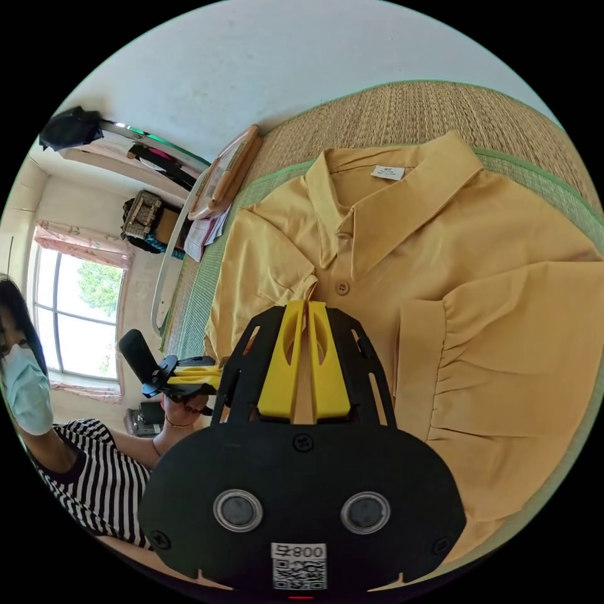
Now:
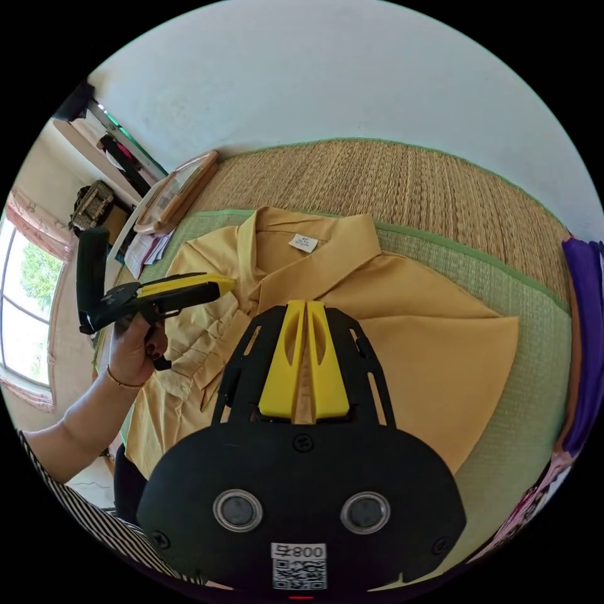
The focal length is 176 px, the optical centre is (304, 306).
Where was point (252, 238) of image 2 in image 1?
[327, 177]
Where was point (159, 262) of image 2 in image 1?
[220, 238]
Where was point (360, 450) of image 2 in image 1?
on the gripper
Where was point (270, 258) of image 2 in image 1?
[351, 194]
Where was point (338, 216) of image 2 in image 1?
[418, 144]
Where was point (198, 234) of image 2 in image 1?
[258, 199]
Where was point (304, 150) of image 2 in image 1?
[351, 100]
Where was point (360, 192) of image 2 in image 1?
[431, 123]
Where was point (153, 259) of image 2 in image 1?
[213, 238]
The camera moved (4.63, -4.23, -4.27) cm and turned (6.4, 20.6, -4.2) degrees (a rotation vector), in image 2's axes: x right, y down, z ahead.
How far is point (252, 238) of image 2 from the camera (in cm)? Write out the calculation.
Same point in image 1: (327, 177)
Lens distortion: too large to triangulate
Estimated depth ≈ 24.7 cm
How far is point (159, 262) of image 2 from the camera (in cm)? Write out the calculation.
Same point in image 1: (220, 238)
Lens distortion: too large to triangulate
Estimated depth ≈ 41.2 cm
